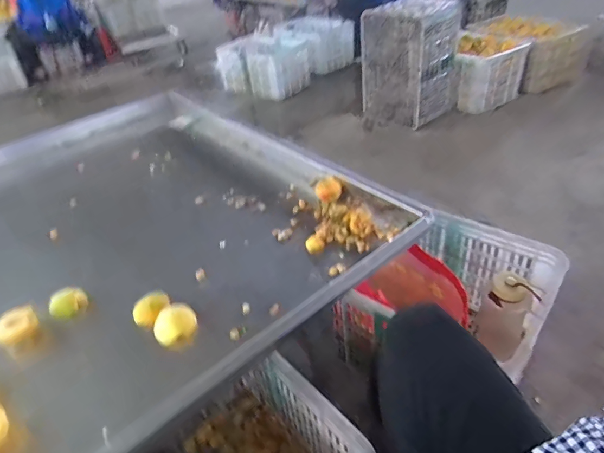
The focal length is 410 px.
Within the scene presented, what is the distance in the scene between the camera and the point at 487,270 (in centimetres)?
99.6

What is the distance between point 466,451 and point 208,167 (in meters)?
0.80

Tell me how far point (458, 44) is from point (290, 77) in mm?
941

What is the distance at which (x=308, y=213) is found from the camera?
0.84 meters

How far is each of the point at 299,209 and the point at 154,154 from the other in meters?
0.46

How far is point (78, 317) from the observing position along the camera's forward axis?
65.3 cm

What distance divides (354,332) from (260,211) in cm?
34.2

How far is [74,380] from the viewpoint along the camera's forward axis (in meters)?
0.61

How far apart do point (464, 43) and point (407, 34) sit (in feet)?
0.99

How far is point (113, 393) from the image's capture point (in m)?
0.63

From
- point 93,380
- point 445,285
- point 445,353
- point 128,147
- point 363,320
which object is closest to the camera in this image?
point 445,353

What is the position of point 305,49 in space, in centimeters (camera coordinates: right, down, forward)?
(2.0, -99.6, 229.4)

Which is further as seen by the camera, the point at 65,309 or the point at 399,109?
the point at 399,109

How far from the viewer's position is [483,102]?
1.92 meters

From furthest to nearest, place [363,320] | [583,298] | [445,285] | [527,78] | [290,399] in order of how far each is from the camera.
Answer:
[527,78]
[583,298]
[445,285]
[363,320]
[290,399]

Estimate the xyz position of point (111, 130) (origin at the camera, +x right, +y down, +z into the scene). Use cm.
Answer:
(-56.4, -28.6, 121.4)

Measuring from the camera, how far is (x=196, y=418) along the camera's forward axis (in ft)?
3.03

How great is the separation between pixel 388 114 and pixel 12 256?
1624 mm

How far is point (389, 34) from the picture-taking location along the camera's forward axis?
164.3cm

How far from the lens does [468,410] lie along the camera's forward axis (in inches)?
18.31

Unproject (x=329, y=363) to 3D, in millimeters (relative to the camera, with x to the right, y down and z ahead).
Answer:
(54, 273, 811)

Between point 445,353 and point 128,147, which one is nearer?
point 445,353

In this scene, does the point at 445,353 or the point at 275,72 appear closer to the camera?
the point at 445,353
